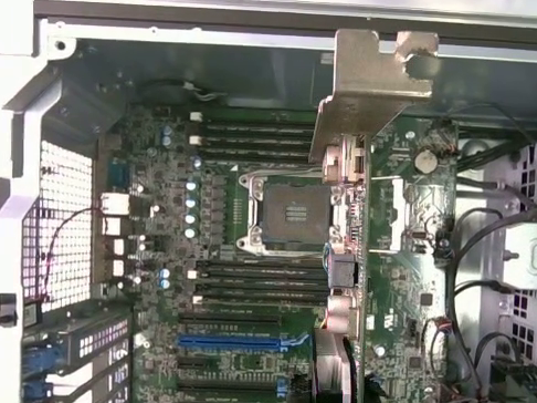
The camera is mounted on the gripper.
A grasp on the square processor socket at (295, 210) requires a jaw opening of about 5.8 cm.
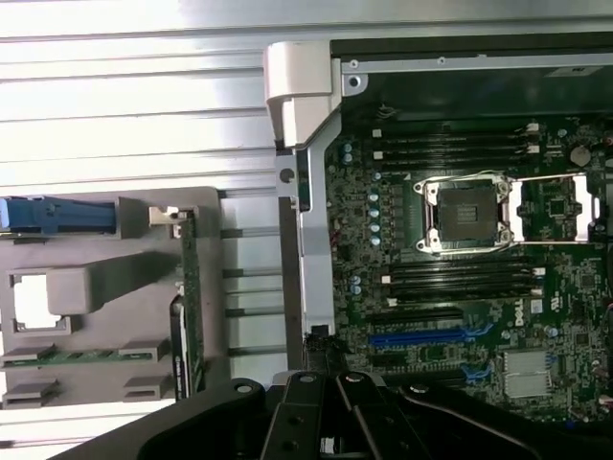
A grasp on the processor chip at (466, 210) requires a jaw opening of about 5.8 cm.
